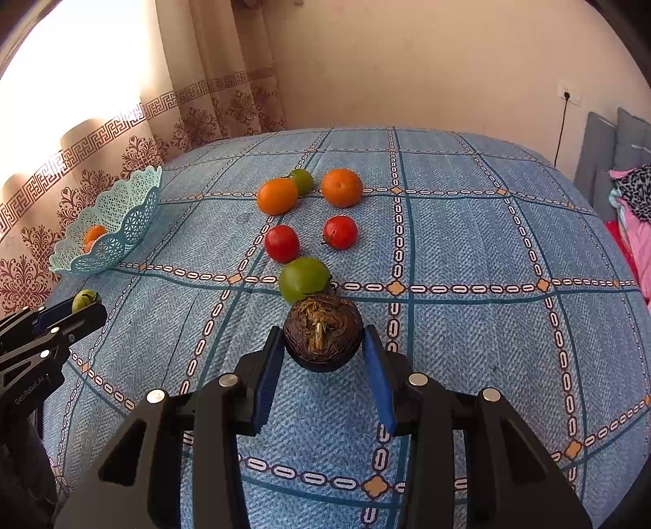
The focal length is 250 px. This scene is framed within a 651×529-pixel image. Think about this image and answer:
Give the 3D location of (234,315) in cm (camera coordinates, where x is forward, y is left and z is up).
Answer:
(17.3, 6.4, -3.4)

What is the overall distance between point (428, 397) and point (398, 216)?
18.8 cm

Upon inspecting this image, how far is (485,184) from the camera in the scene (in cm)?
23.9

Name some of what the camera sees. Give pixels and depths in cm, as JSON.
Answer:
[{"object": "small green fruit", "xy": [302, 180], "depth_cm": 25.9}, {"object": "cloth", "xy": [447, 237], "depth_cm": 19.7}, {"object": "larger green tomato", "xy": [303, 278], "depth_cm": 15.4}, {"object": "dark brown round fruit", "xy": [322, 332], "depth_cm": 10.6}]

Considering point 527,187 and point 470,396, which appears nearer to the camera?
point 470,396

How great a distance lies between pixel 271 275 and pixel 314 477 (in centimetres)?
14.5

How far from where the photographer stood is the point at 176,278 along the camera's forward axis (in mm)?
204

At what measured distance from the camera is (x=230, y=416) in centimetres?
6.1

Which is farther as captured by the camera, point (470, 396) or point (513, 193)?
point (513, 193)

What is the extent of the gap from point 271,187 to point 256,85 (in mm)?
1038

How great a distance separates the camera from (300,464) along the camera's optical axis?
10.0 cm

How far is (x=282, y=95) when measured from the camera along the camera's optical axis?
101.3cm

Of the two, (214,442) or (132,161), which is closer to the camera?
(214,442)

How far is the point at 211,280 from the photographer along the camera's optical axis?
0.653 ft

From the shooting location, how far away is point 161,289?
0.19 metres

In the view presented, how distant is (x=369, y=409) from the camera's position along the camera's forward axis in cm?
12.0

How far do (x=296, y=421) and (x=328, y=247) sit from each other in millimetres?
138

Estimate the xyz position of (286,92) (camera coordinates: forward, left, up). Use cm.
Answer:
(99.8, 18.0, 86.2)
